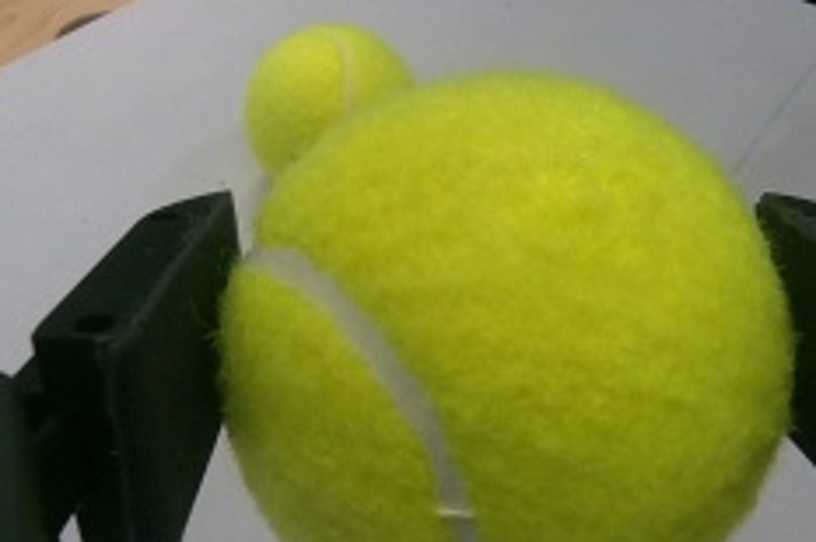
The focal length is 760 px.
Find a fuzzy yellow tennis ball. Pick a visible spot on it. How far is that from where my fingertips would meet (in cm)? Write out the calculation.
Where the fingertips would meet: at (478, 278), depth ≈ 10.8 cm
Fuzzy yellow tennis ball: at (509, 354), depth ≈ 7.6 cm
Forward = object depth − fingertip depth = 7.6 − 10.8 = -3.2 cm
Right of the fingertips ≈ 0.2 cm
Down from the fingertips ≈ 0.9 cm
Total distance = √(forward² + right² + down²) = √((-3.2)² + 0.2² + 0.9²) = 3.3 cm
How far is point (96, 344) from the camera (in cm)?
7.4
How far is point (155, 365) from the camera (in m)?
0.081
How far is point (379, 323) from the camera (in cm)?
7.9
